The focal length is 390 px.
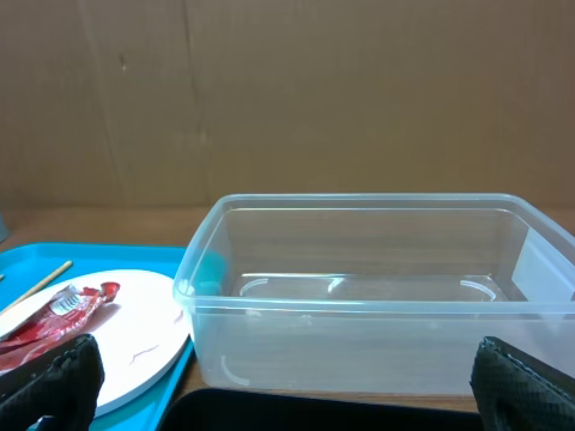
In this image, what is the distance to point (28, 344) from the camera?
0.325m

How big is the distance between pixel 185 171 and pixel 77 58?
0.723 feet

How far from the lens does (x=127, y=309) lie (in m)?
0.383

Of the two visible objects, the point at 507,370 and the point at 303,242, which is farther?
the point at 303,242

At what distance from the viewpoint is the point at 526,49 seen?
1.692 ft

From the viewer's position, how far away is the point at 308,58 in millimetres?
536

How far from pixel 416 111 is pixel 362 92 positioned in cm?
8.3

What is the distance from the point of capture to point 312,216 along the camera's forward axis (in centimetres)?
42.1

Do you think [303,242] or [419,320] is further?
[303,242]

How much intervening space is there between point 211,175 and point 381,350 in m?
0.425

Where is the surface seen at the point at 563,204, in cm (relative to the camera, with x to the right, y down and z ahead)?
(43.3, -1.8, 60.6)

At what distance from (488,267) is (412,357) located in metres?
0.206

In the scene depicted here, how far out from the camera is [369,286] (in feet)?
1.404

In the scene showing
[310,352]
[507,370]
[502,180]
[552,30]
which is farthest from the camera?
[502,180]

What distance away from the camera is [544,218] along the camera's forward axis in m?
0.353

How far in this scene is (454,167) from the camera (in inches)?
23.28

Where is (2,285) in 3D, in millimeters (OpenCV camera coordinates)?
(-331, 81, 446)
